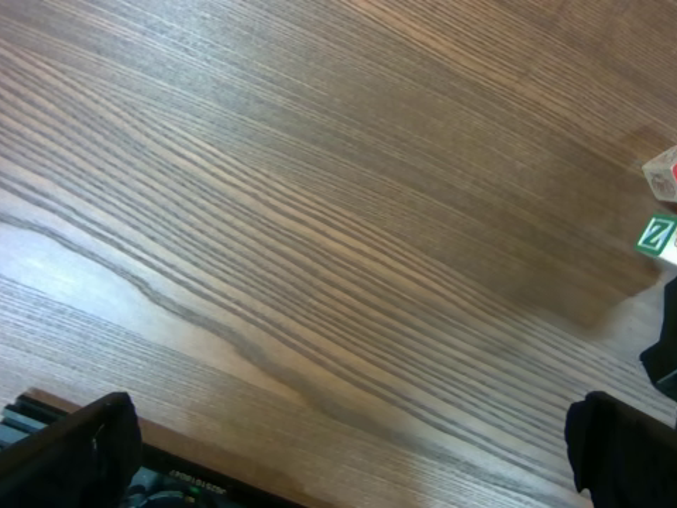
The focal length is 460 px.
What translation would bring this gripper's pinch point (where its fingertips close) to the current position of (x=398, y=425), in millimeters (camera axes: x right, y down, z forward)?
(44, 102, 265)

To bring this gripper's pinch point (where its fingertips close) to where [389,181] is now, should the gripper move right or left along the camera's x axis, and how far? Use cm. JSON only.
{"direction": "right", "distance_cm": 3.3}

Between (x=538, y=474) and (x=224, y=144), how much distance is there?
0.36 m

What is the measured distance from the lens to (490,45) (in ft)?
0.99

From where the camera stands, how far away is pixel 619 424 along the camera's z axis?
0.08m

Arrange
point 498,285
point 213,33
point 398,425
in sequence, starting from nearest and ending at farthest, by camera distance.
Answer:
point 213,33, point 498,285, point 398,425

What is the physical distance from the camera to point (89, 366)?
350 millimetres

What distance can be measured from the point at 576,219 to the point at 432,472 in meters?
0.23

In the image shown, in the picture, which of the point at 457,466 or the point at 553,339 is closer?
the point at 553,339

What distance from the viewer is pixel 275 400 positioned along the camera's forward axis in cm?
35.6

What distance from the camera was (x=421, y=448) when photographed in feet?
1.20

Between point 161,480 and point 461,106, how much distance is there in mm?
346

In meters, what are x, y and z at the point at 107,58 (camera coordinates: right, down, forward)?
(-0.151, -0.129, 0.307)

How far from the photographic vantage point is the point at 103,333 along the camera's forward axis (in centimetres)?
34.5

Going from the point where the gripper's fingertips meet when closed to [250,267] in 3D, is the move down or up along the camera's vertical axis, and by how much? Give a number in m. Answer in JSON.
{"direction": "up", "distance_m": 0.024}

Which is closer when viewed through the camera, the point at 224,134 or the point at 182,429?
the point at 224,134

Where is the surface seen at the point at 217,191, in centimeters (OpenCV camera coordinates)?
(-8.4, -4.4, 32.4)

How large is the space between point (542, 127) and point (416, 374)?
8.00 inches

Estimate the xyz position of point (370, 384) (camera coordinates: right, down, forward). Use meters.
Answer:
(0.025, 0.101, 0.353)

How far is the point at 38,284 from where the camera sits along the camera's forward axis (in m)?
0.34

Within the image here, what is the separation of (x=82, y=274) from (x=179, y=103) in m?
0.14

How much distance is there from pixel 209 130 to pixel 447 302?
0.21 meters

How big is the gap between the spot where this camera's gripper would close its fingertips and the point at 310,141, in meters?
0.25

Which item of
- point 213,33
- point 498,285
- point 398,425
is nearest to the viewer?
point 213,33

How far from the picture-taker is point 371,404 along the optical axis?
356 millimetres

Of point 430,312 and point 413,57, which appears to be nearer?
point 413,57

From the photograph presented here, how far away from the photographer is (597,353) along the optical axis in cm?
34.7
